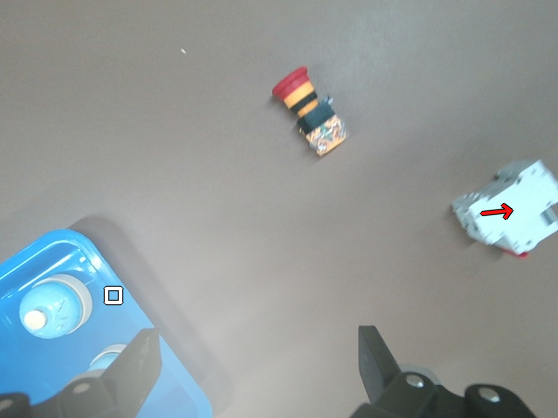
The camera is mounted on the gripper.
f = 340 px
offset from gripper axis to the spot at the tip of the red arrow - Right: 8.8 in; up: 1.7 in
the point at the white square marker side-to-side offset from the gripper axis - Left: 6.7 in
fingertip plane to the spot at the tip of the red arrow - 5.8 in
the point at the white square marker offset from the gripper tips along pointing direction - 7.8 in
